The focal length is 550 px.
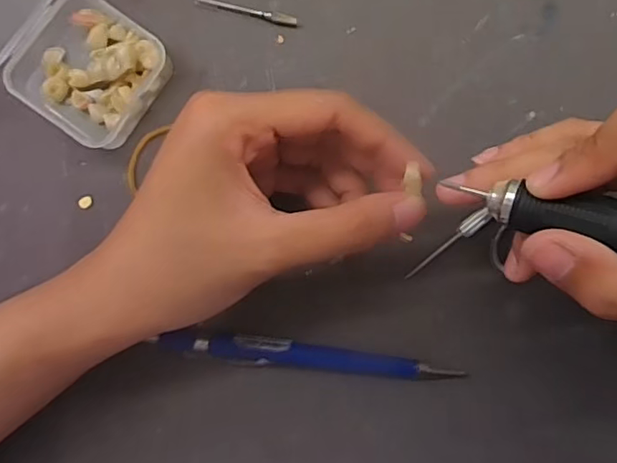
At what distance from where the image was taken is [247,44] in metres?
0.252

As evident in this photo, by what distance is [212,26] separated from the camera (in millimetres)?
253

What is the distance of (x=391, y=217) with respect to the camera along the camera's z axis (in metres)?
0.197

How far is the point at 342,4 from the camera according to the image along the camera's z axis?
0.249m

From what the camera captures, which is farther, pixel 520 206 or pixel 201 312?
pixel 201 312

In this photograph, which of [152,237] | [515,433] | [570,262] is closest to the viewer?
[570,262]

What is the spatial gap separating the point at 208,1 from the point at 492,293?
7.33 inches

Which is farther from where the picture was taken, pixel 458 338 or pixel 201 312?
pixel 458 338

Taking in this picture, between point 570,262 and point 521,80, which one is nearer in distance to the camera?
point 570,262

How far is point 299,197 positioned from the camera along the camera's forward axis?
0.772 ft

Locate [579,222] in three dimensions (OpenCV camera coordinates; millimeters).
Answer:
(80, -3, 156)

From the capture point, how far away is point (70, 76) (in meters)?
0.249

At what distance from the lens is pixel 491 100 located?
0.241 m

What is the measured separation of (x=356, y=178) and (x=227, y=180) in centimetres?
5.5

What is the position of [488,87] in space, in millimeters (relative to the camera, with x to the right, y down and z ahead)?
(82, -65, 242)

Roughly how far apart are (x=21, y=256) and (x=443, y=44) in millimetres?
216

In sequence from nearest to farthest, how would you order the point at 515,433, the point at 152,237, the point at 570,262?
1. the point at 570,262
2. the point at 152,237
3. the point at 515,433

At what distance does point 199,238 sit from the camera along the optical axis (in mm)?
193

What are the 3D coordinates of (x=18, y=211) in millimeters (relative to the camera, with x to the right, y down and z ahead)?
(-131, -9, 260)

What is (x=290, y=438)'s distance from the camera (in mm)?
243

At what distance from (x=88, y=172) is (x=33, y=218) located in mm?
33

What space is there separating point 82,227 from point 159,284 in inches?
3.12

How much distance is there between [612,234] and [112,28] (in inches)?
8.79
